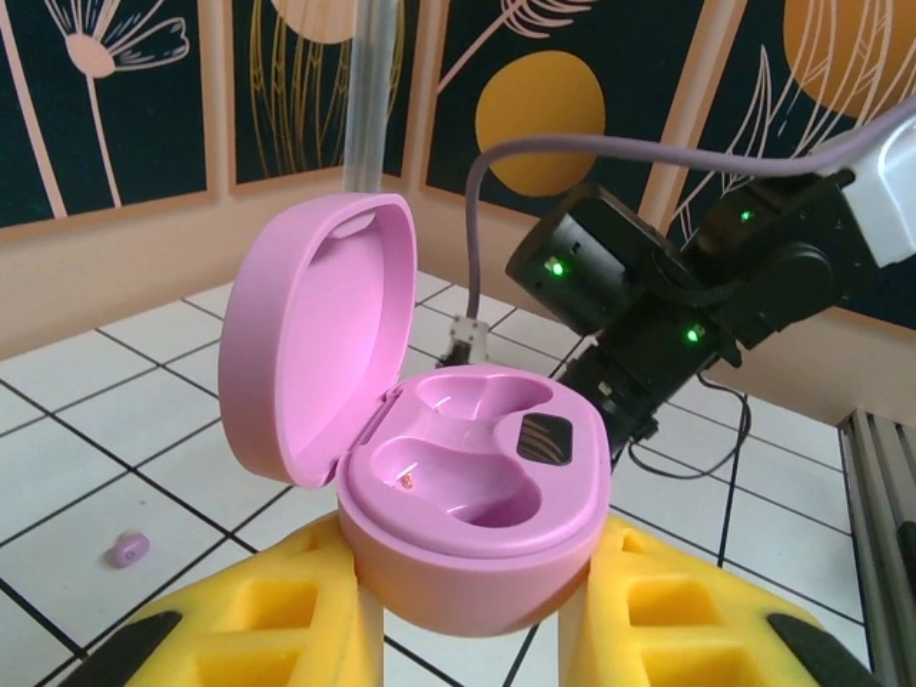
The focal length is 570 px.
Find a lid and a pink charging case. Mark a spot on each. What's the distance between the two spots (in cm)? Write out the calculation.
Lid: pixel (317, 328), depth ≈ 9.5 cm
Pink charging case: pixel (473, 471), depth ≈ 8.6 cm
Offset across the image ≈ 3.4 cm
Depth offset = 9.5 − 8.6 = 0.9 cm
Distance = √(offset across the image² + depth offset²) = √(3.4² + 0.9²) = 3.5 cm
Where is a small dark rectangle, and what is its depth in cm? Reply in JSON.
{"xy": [546, 437], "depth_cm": 9.1}
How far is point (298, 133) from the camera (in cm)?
74.1
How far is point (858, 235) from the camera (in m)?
0.27
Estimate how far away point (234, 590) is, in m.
0.07
